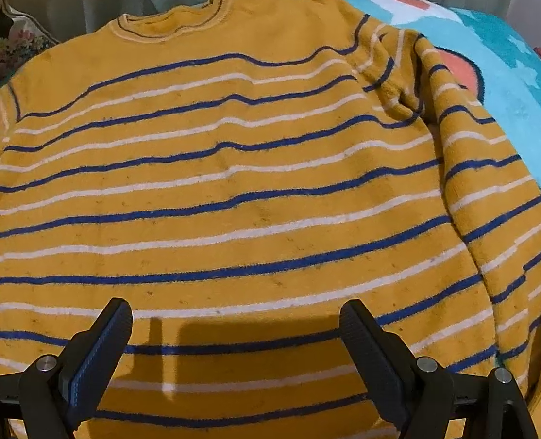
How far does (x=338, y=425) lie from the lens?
118mm

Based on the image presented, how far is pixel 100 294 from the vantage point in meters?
0.145

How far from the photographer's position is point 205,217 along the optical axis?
0.168m

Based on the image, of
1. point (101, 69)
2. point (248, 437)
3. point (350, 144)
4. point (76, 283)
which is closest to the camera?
point (248, 437)

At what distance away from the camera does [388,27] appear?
21.9cm

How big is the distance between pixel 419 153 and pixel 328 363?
0.146 metres

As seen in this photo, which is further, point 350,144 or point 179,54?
point 179,54

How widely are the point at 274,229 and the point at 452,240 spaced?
0.107 m

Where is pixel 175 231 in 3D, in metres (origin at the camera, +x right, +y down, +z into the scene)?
(-0.054, 0.007, 0.164)

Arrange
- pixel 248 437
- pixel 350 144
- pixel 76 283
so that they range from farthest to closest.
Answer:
pixel 350 144
pixel 76 283
pixel 248 437

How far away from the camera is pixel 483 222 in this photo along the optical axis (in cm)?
14.9

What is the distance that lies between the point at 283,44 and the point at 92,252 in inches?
8.85

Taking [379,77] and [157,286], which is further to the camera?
[379,77]

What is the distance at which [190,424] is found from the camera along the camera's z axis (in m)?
0.118

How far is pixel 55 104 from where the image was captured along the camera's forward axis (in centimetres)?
20.9

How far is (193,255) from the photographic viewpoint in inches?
6.24

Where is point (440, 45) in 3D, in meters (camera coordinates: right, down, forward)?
(0.199, -0.193, 0.257)

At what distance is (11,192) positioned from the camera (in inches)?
6.85

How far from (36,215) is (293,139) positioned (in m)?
0.190

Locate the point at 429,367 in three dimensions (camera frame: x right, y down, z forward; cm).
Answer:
(4.8, 4.3, 7.0)

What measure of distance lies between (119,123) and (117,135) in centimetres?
1.1

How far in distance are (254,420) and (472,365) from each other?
0.387 ft
